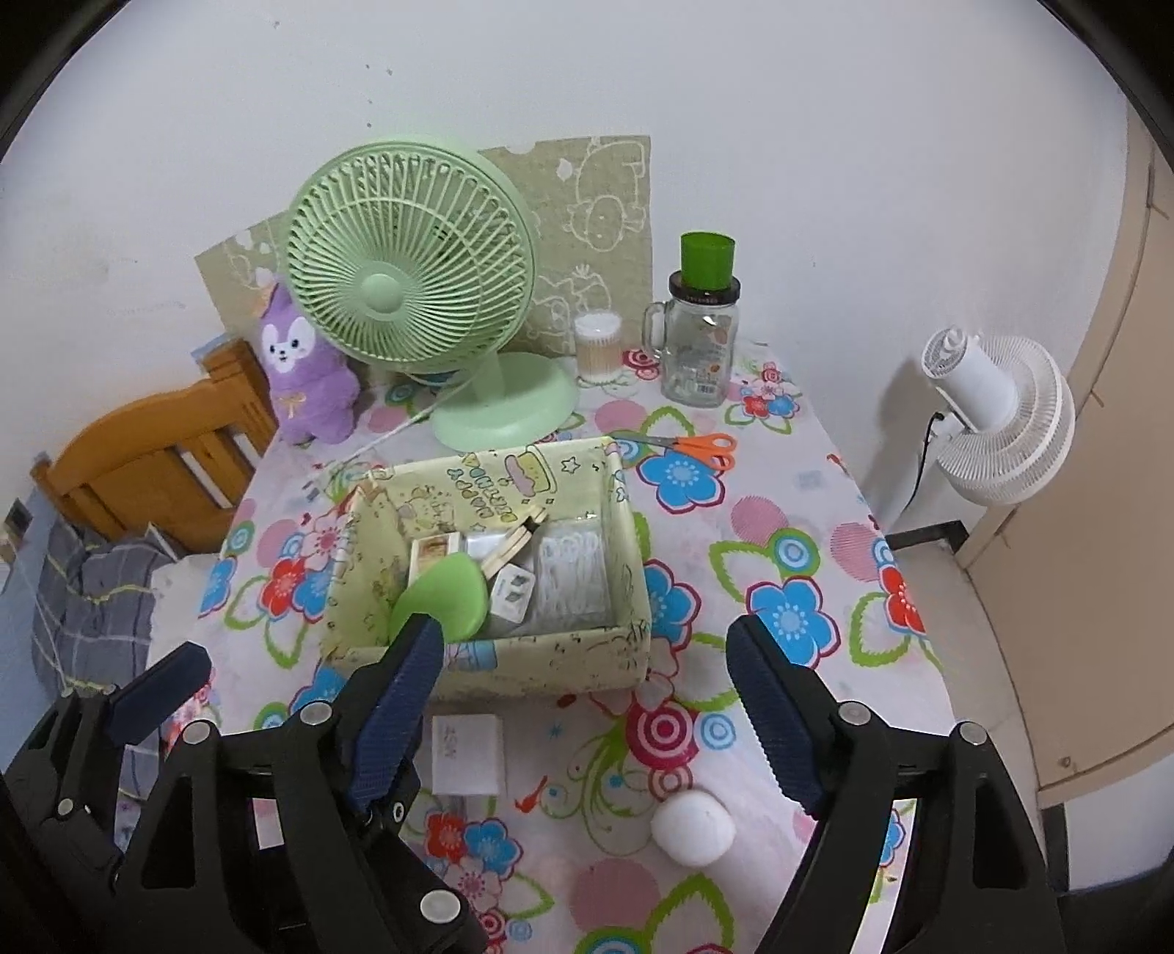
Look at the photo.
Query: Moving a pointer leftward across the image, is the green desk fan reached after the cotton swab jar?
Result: Yes
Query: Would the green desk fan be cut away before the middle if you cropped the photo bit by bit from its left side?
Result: Yes
